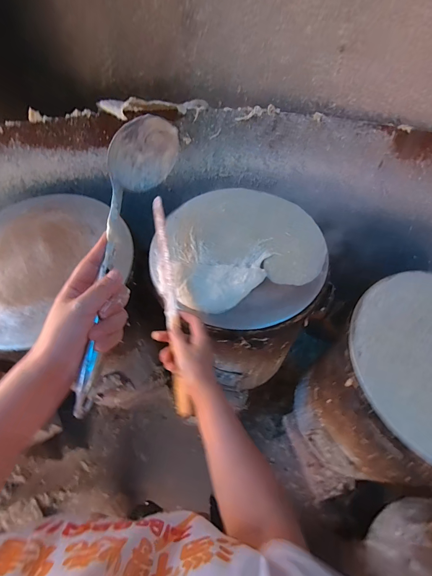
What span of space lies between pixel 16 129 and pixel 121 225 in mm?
316

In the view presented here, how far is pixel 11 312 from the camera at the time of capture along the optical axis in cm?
57.3

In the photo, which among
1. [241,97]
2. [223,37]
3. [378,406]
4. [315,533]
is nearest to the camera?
[378,406]

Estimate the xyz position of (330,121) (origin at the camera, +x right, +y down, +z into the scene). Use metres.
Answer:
(0.263, -0.383, 0.695)

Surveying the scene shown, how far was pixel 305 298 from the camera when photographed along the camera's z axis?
1.936 ft

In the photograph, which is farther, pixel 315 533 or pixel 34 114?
pixel 315 533

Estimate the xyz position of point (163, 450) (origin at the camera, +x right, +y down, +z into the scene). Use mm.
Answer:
(-224, 692, 1282)

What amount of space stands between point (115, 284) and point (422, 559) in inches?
31.86

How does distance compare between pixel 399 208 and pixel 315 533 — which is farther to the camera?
pixel 315 533

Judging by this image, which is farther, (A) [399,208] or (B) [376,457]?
(A) [399,208]

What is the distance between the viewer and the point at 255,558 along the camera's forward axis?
257mm

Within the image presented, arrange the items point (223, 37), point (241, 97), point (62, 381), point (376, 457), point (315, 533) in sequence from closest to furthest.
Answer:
point (62, 381) → point (376, 457) → point (223, 37) → point (241, 97) → point (315, 533)

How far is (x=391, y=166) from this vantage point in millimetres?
750

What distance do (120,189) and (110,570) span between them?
0.36 meters

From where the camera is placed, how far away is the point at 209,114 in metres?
0.71

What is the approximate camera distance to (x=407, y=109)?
702 millimetres

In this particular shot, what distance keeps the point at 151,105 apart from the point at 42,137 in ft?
0.86

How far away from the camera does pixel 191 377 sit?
0.46 metres

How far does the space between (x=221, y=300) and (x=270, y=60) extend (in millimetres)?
636

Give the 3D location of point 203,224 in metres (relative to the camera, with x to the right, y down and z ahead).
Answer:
(-0.029, -0.144, 0.686)

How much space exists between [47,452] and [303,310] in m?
1.00

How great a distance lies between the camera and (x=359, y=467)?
0.68 metres

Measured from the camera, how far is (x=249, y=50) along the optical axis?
76.9 centimetres
